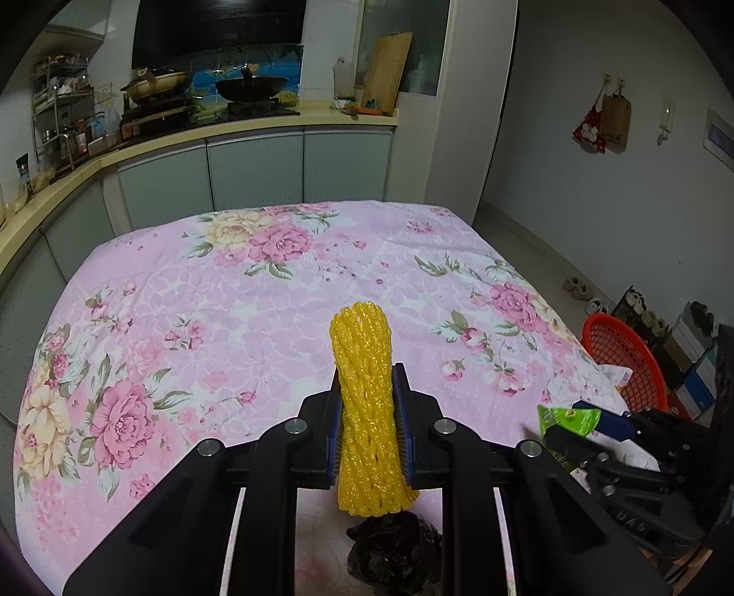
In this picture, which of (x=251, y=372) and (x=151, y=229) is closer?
(x=251, y=372)

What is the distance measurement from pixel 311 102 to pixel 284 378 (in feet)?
5.12

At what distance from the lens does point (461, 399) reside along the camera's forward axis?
211mm

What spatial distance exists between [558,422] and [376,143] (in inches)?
45.94

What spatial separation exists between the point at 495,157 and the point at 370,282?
2419 millimetres

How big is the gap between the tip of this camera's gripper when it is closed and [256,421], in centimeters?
10.5

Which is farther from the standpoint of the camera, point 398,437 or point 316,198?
point 316,198

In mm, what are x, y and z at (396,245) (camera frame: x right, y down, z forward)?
(39, -77, 359)

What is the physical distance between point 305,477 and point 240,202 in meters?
1.11

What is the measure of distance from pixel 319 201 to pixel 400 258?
2.942 feet

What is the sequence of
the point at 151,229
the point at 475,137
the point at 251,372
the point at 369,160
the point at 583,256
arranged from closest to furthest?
the point at 251,372 < the point at 151,229 < the point at 475,137 < the point at 369,160 < the point at 583,256

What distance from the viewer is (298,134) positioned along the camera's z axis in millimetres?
884

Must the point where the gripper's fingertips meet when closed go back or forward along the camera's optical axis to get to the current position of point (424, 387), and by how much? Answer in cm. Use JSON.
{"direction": "forward", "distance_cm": 8.6}

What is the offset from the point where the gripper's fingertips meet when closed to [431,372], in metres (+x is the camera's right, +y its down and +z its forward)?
(0.055, 0.022, 0.098)

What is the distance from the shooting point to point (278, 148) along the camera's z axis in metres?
0.89

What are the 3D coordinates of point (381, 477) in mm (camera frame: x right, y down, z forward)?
(5, 54, 77)

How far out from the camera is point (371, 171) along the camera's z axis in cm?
112.5

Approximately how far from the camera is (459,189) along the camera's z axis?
1.03 meters

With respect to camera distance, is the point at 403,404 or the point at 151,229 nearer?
the point at 403,404

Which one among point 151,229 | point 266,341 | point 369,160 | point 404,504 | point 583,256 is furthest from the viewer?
point 583,256

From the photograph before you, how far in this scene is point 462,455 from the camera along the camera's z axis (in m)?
0.06

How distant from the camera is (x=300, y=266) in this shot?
312mm

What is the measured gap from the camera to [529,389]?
0.713 ft

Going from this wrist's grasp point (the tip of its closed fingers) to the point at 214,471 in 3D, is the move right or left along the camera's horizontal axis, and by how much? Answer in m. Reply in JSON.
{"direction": "left", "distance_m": 0.037}

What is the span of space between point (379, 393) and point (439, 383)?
144 millimetres

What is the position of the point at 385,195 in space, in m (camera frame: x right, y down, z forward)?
(0.089, -0.502, 1.228)

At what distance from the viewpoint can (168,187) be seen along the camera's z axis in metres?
0.78
